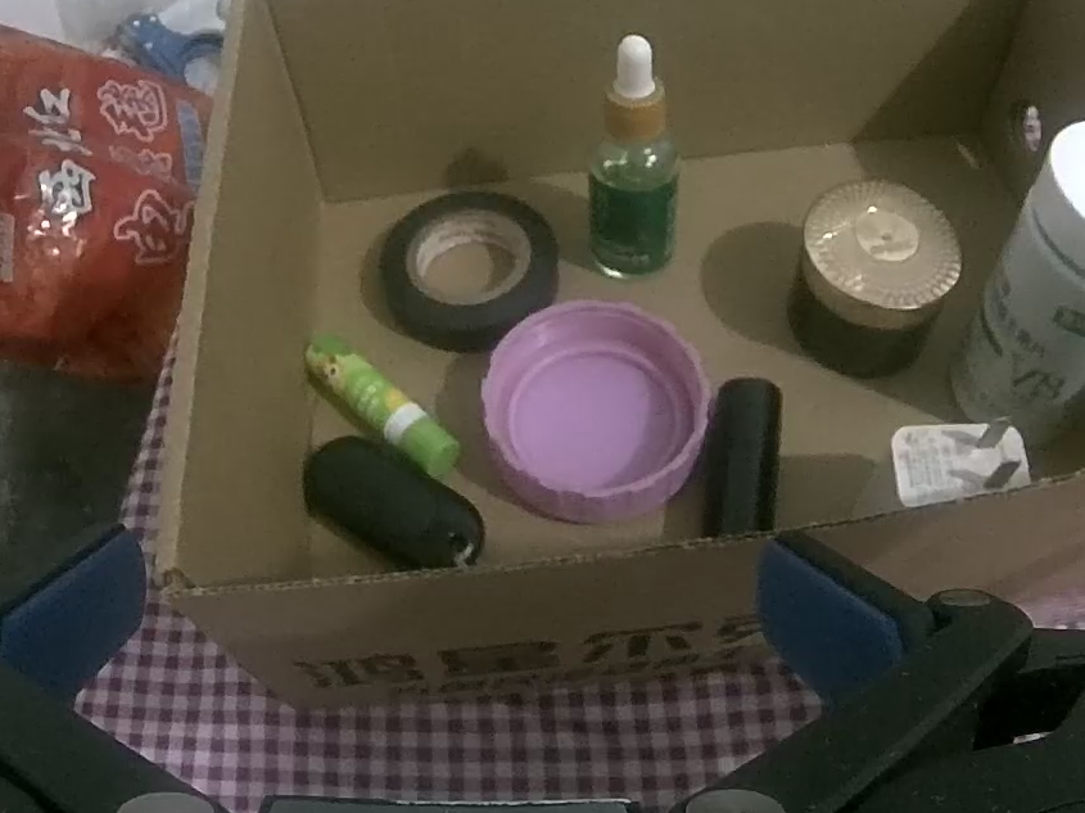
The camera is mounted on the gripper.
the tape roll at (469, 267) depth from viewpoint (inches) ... 13.3
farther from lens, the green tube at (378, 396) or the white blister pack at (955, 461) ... green tube
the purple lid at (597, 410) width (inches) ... 2.7
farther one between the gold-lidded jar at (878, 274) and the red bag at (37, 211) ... red bag
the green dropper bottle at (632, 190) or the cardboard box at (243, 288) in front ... cardboard box
